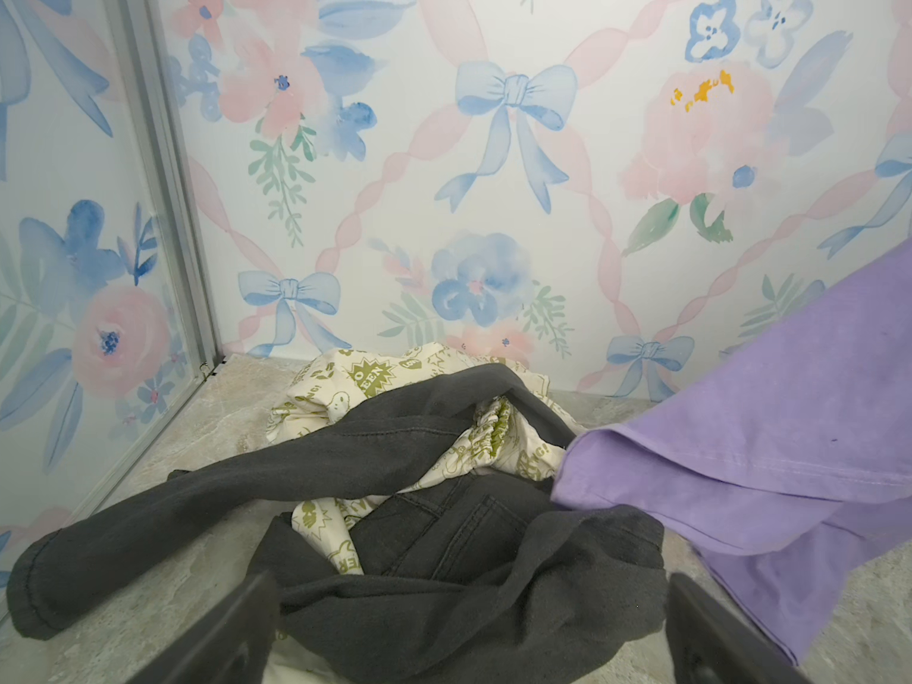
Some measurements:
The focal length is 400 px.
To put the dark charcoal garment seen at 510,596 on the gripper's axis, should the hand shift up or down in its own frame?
In the end effector's frame, the vertical direction toward the dark charcoal garment seen at 510,596 is down.
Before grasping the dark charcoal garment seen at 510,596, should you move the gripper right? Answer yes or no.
Yes
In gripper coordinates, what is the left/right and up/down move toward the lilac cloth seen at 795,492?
The in-plane displacement from the gripper axis to the lilac cloth seen at 795,492 amounts to 206 mm to the right and 89 mm down.
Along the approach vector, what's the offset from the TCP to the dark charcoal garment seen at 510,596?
Something like 87 mm.
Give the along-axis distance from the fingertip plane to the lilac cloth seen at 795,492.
About 125 mm.
